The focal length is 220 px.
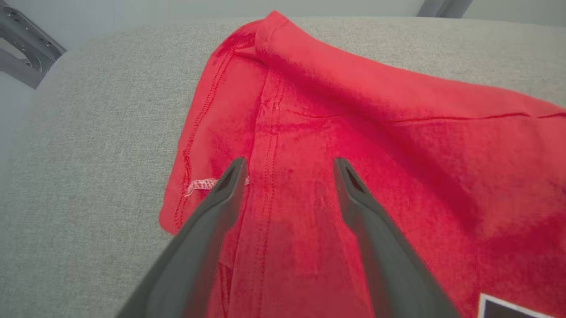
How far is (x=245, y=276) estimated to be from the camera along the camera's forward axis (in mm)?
126

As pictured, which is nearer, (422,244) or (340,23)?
(422,244)

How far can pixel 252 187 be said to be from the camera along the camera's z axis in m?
0.144

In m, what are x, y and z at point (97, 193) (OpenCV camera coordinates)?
(-0.141, 0.031, 0.160)

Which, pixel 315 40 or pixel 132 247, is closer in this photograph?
pixel 132 247

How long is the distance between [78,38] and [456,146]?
0.817 meters

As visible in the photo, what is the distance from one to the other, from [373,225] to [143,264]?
0.150m

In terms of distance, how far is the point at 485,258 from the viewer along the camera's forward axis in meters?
0.114

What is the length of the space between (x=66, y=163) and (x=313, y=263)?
212 mm

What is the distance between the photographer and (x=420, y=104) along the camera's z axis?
115 millimetres

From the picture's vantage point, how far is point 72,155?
17.5cm

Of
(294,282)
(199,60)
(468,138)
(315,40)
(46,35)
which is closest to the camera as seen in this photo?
(468,138)

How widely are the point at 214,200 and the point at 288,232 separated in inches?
2.69

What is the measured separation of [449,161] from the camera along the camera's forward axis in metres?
0.108

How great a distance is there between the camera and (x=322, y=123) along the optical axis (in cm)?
15.6

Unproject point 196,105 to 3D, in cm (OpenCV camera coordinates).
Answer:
(-7.1, -3.9, 17.8)

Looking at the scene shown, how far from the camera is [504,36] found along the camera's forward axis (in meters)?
0.214

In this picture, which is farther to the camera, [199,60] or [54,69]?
[54,69]

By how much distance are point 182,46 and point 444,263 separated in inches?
10.80

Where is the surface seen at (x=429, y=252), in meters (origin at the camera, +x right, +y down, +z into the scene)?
(0.084, 0.058, 0.121)

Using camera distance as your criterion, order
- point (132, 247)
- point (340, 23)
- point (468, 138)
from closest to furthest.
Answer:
point (468, 138) < point (132, 247) < point (340, 23)

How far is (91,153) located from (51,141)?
52mm

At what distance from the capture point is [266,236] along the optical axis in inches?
5.24
